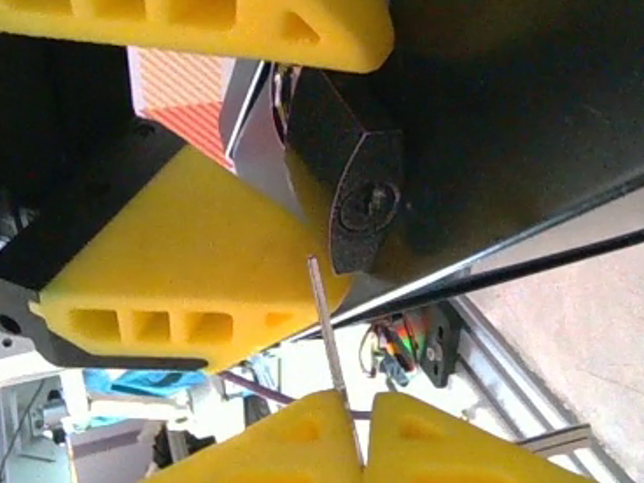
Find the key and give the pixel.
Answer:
(326,319)

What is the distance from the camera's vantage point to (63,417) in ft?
3.501

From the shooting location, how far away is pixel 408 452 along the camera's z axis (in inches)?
2.97

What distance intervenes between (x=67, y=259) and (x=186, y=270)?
0.025 metres

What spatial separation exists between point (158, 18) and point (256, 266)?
64 mm

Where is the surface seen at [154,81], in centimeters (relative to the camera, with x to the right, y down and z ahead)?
(-18.2, -17.5, 74.3)

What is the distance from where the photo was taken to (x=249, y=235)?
155mm

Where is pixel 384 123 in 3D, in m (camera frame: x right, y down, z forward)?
(0.011, -0.020, 0.115)

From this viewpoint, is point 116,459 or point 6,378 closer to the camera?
point 6,378

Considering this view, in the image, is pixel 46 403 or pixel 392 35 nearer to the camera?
pixel 392 35

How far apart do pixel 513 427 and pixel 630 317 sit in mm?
151

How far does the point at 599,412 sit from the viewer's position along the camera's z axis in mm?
360

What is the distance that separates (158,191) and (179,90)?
2.053 feet

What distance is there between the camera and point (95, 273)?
0.475 ft

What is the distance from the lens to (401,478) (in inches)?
2.77

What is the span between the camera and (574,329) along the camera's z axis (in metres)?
0.367

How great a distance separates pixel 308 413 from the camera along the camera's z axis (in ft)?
0.281

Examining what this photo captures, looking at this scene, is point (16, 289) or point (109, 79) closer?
point (16, 289)
